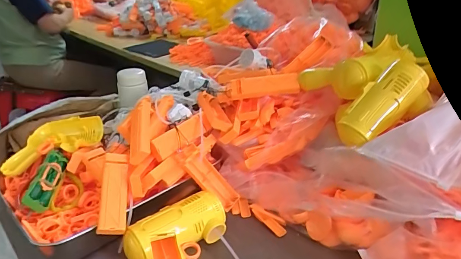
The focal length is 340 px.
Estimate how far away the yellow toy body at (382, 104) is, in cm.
45.1
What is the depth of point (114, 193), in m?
0.428
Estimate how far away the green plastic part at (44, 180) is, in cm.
49.3
